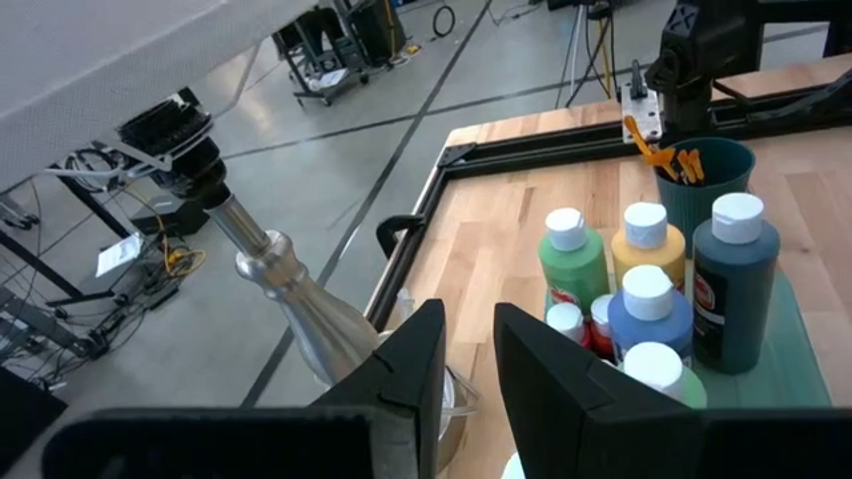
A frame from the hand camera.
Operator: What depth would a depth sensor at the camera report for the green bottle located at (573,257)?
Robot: around 32.8 centimeters
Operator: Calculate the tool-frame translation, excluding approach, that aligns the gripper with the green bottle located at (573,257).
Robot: right 9.8 centimeters, down 6.7 centimeters
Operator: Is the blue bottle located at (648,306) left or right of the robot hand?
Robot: right
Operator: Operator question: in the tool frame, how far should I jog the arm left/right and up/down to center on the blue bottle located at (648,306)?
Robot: right 11.9 centimeters, down 6.7 centimeters
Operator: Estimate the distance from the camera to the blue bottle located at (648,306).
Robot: around 25.5 centimeters
